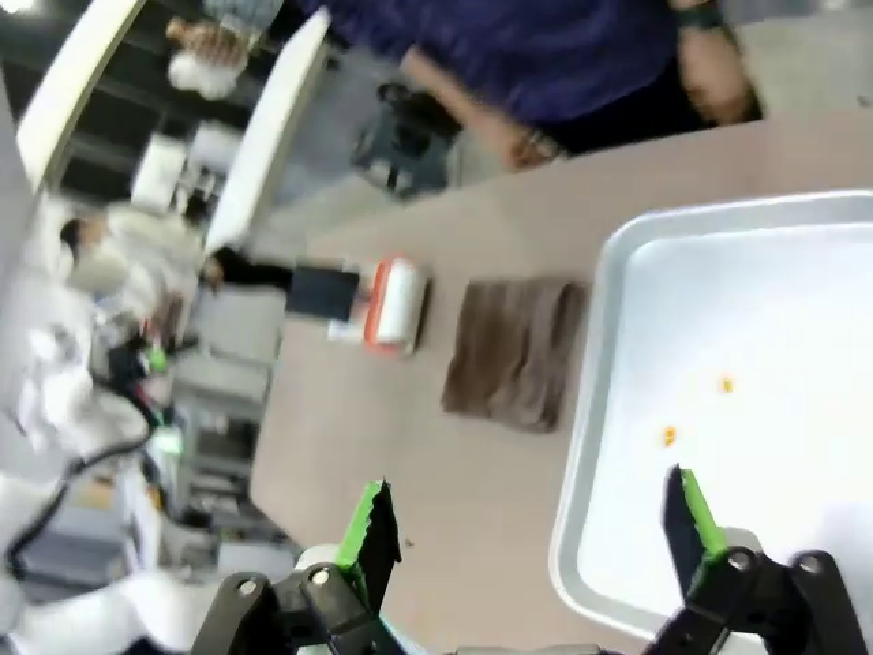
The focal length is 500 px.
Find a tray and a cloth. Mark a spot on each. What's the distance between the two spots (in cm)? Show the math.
Tray: at (731, 326), depth ≈ 34.9 cm
Cloth: at (516, 326), depth ≈ 51.4 cm
Offset across the image ≈ 15.1 cm
Depth offset = 51.4 - 34.9 = 16.5 cm
Distance = √(offset across the image² + depth offset²) = √(15.1² + 16.5²) = 22.4 cm
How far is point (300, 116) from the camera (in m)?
1.735
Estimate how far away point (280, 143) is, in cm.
167.4
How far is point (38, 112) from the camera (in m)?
3.936
